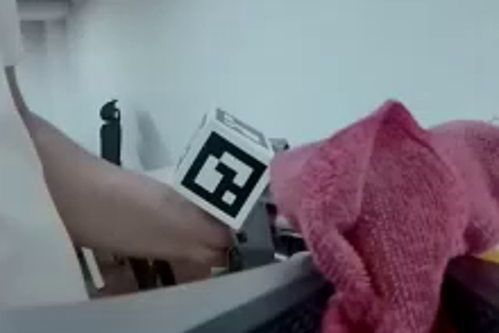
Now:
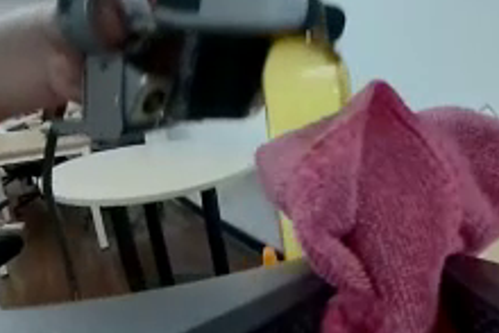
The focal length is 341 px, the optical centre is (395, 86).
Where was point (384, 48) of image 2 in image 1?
[379, 54]
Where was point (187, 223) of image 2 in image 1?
hidden
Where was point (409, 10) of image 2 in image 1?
[400, 17]
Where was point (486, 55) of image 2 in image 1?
[475, 50]
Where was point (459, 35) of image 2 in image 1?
[449, 35]
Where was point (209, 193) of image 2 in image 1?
hidden
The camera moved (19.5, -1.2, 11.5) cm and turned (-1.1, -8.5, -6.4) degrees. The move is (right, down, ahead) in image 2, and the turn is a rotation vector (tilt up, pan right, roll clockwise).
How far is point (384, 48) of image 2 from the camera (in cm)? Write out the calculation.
In image 1: (379, 54)
Lens distortion: small
With the camera's turn undone = (379, 54) rotated by (1.1, 8.5, 6.4) degrees = (434, 48)
Shift in x = 434 - 384 = 50 px
Pixels from centre = 434 - 395 = 39 px
Depth = (focal length * move right - pixels from centre * move ahead) / shift = (341 * 19.5 - 39 * 11.5) / 50 = (6649.5 - 448.5) / 50 = 6201 / 50 = 124.0 cm
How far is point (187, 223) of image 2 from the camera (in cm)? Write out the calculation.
In image 1: hidden, so can't triangulate
Estimated depth: about 230.9 cm
